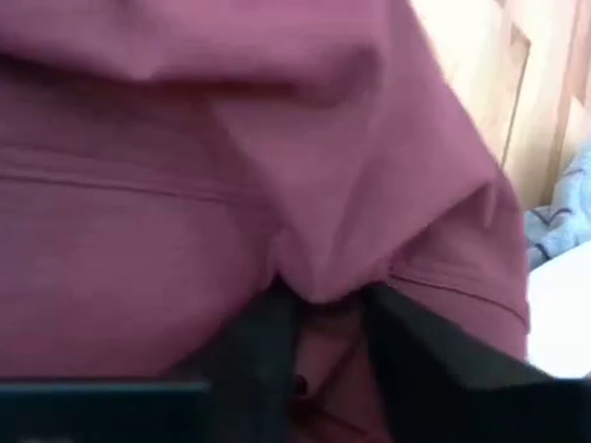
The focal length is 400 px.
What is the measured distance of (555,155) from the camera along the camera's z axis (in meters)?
0.20

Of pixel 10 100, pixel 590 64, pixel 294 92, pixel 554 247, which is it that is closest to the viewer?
pixel 10 100

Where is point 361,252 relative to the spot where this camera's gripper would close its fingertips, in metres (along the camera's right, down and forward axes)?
(0.007, -0.012, -0.012)

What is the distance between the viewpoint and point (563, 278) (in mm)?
142

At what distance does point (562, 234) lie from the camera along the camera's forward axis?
0.16m

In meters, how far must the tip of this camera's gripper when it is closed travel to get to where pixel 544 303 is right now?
0.08

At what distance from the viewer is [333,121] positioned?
10.3 centimetres

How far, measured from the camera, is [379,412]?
0.305 ft

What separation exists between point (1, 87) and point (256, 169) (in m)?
0.05

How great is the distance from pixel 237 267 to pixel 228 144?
3.0cm

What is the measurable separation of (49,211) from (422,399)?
80 mm

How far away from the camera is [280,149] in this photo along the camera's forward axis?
0.323 ft

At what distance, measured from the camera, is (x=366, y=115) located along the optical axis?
10.4 cm

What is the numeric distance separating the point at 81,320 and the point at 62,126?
0.04 metres

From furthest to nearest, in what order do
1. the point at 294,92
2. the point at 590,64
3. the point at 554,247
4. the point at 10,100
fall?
the point at 590,64, the point at 554,247, the point at 294,92, the point at 10,100

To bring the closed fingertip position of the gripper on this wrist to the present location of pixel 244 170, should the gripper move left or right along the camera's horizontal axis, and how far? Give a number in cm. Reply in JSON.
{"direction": "left", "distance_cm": 2.2}

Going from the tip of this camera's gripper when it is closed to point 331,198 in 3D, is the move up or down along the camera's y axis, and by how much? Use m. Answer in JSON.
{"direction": "up", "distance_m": 0.026}

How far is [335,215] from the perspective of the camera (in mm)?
98

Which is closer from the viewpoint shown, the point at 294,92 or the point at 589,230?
the point at 294,92

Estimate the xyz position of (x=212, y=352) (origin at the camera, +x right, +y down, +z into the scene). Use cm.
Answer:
(-1.4, 2.1, 6.5)

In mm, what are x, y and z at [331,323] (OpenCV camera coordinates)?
(9, 25, 99)

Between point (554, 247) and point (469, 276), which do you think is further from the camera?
point (554, 247)

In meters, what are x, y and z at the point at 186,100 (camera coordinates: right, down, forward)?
(-0.025, -0.028, 0.092)

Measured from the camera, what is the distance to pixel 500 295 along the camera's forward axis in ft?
0.35

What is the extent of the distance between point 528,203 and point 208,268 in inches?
6.31

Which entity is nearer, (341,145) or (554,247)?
(341,145)
